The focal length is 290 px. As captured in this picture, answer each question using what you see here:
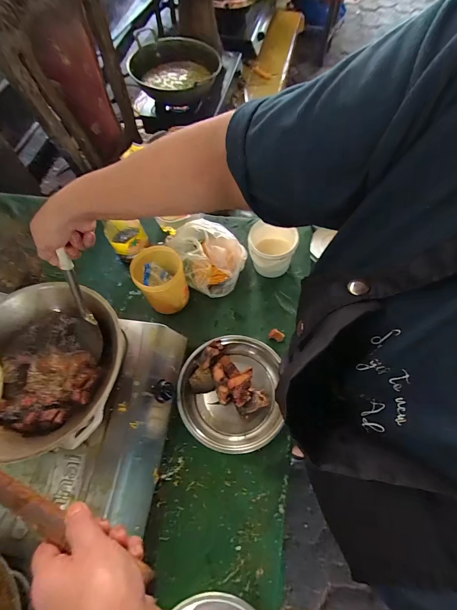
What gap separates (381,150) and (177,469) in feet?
2.15

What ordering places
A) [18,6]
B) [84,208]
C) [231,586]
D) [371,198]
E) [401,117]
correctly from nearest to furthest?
[401,117] → [371,198] → [84,208] → [231,586] → [18,6]

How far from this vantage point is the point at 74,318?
23.81 inches

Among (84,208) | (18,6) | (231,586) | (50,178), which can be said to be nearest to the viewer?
(84,208)

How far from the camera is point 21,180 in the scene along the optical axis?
1298 mm

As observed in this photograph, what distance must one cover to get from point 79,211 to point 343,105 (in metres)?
0.31

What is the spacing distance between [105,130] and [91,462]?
112.0cm

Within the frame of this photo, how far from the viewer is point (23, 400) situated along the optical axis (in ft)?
1.72

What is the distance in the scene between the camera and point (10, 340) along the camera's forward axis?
57.4cm

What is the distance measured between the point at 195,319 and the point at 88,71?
2.861 ft

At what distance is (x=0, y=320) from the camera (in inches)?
21.95

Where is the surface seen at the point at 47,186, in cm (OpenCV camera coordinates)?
(-116.1, -75.7, 183.0)

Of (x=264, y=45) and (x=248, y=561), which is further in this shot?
(x=264, y=45)

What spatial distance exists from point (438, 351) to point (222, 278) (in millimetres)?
662

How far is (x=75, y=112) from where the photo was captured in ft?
3.07

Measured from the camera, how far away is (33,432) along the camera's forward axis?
0.50 m

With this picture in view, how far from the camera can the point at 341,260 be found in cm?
23.1

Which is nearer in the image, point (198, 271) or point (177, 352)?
point (177, 352)

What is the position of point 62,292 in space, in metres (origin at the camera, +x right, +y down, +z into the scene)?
(-0.339, -0.025, 0.583)

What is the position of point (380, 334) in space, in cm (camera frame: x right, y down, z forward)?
(10.8, 2.1, 20.3)

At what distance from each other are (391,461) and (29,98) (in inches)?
43.63

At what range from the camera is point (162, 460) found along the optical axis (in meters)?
0.61

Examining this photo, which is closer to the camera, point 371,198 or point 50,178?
point 371,198
